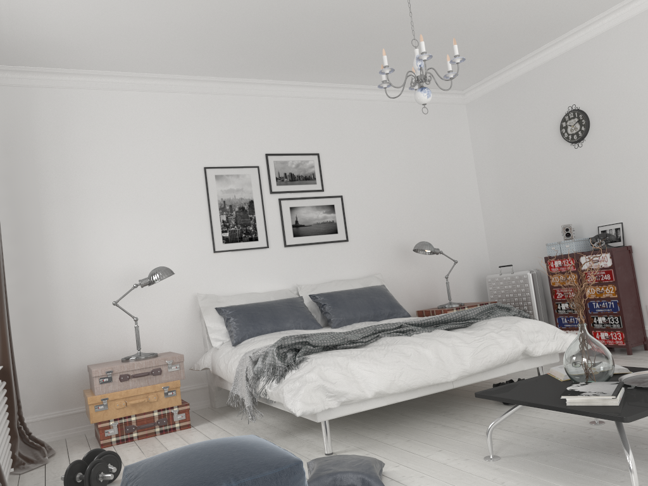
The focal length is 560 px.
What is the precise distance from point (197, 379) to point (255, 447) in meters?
3.22

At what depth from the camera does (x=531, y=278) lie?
19.1 feet

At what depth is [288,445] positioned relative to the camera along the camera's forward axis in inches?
133

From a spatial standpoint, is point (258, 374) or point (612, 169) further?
point (612, 169)

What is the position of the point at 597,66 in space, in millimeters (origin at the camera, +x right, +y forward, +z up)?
(2540, 5207, 1635)

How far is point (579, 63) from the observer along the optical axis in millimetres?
5368

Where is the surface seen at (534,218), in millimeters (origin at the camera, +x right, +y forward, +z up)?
(2253, 6008, 268)

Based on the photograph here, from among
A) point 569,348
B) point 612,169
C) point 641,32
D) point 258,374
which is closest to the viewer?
point 569,348

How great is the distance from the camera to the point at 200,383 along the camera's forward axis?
4988mm

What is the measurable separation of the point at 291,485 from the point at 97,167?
3843mm

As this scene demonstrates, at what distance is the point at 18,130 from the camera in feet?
15.1

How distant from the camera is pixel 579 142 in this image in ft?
17.8

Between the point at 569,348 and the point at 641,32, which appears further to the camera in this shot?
the point at 641,32

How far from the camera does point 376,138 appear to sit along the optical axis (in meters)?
6.17

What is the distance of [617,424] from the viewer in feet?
7.17

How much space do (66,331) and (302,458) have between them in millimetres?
2512

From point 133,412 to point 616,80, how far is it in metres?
4.93

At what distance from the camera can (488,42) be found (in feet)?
17.5

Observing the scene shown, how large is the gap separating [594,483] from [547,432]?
751 millimetres

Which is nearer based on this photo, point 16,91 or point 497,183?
point 16,91

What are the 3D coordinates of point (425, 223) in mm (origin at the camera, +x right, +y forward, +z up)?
(1143, 6316, 217)

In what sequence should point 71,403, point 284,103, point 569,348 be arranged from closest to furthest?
point 569,348, point 71,403, point 284,103

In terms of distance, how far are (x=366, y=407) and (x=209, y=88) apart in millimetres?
3530
